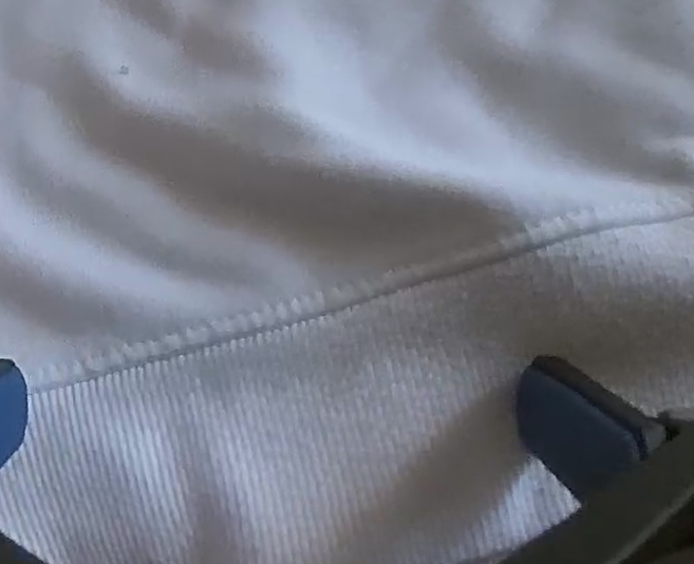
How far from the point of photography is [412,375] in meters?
0.158

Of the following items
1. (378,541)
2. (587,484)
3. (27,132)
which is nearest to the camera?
(587,484)

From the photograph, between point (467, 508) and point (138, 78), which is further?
point (138, 78)

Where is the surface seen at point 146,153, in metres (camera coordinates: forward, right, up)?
(0.174, -0.046, 0.029)

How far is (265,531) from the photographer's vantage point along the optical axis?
15.4 centimetres

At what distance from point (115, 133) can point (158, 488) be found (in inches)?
3.20

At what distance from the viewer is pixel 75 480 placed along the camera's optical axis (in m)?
0.158

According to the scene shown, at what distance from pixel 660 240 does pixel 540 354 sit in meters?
0.035

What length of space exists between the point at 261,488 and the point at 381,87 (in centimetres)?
9.1

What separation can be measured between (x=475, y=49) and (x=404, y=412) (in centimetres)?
8.3

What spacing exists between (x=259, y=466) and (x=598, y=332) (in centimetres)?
7.3

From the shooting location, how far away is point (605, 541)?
7.5 cm

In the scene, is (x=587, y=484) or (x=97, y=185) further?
(x=97, y=185)

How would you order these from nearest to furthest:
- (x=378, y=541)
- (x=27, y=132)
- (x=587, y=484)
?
(x=587, y=484) < (x=378, y=541) < (x=27, y=132)

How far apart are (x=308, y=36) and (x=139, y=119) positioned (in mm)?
44

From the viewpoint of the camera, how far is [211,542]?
0.505 feet

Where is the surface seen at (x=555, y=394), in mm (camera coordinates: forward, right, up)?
(133, 36, -20)

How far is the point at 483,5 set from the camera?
0.178 meters

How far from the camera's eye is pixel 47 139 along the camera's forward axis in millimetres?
177

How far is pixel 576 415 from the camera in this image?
12.5cm

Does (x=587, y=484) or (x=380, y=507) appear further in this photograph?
(x=380, y=507)

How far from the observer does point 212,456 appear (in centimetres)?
15.8

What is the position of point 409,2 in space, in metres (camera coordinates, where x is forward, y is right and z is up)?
(0.180, 0.016, 0.066)
